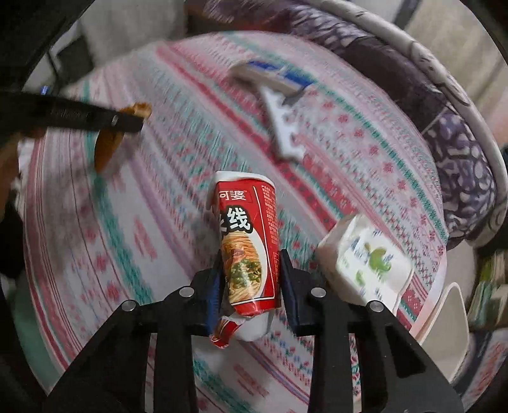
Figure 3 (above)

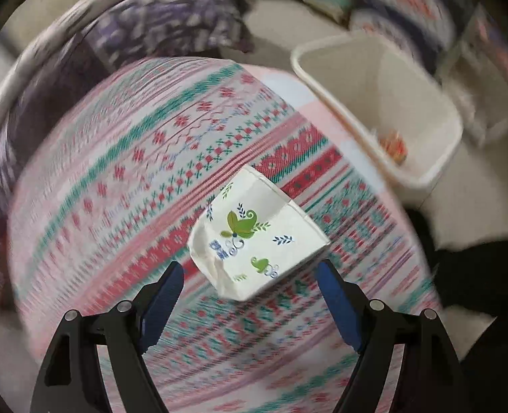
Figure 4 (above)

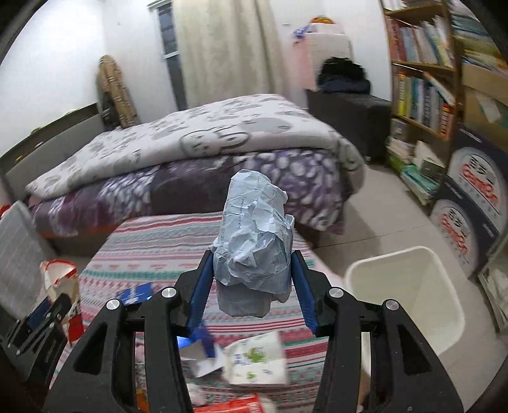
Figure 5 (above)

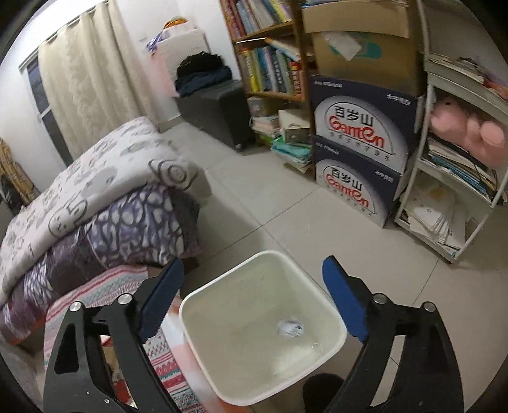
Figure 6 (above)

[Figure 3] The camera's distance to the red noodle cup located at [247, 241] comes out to 10 centimeters.
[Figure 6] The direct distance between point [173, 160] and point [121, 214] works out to 21 centimeters.
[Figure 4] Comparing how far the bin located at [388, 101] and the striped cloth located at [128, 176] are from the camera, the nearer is the striped cloth.
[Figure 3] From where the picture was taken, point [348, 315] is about 6 centimeters away.
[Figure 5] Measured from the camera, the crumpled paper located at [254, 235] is 10 centimeters away.
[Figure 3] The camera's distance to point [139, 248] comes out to 14 centimeters.
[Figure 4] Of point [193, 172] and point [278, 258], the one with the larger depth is point [193, 172].
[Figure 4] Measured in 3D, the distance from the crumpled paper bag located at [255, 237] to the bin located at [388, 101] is 39 centimeters.
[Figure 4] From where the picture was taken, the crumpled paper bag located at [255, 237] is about 14 centimeters away.
